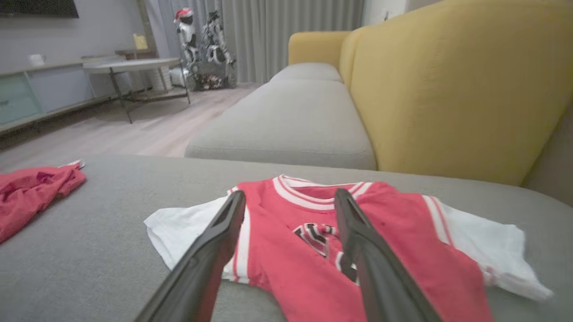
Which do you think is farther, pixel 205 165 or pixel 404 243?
pixel 205 165

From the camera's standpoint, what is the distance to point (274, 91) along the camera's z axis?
1.103 m

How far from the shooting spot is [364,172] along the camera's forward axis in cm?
43.2

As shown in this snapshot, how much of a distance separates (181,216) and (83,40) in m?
3.201

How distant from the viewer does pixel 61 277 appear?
0.739ft

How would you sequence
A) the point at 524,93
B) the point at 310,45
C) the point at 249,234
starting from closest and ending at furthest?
the point at 249,234 < the point at 524,93 < the point at 310,45

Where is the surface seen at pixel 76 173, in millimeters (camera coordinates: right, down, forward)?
(-375, -10, 381)

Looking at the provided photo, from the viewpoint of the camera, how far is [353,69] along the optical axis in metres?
1.355

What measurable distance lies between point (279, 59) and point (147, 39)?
5.912 feet

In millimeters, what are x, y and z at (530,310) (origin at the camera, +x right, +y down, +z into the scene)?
(225, 121, 189)

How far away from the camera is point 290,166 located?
45.6cm

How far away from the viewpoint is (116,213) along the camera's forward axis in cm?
30.7

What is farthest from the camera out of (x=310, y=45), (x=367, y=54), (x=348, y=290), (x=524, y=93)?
(x=310, y=45)

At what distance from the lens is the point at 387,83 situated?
0.596 m

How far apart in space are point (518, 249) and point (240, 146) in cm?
57.0

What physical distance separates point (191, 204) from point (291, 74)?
165.5 cm

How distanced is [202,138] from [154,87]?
3151mm

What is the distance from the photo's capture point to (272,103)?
0.883 m

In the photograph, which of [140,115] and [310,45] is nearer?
[140,115]

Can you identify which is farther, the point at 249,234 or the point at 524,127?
the point at 524,127

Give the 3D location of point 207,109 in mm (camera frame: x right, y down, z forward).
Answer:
(-804, -707, 2240)

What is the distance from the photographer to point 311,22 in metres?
3.088

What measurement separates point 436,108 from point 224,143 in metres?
0.514
